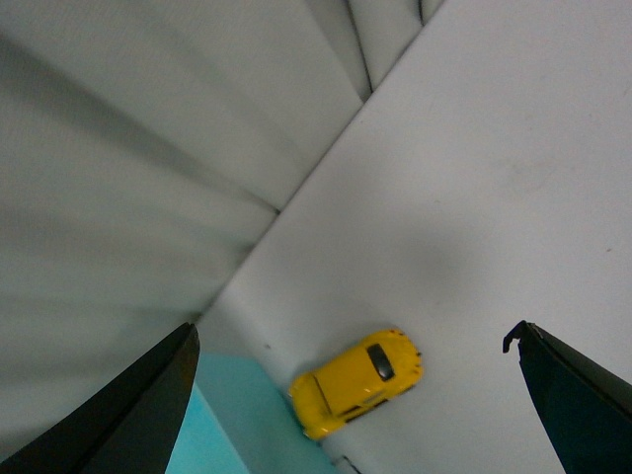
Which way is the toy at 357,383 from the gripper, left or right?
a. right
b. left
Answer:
a
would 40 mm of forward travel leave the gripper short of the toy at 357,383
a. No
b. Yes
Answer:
b
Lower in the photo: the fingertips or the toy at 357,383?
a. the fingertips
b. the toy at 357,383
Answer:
b
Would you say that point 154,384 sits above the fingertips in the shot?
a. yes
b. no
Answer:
b
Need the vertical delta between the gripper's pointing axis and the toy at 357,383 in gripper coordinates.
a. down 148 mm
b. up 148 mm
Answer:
a
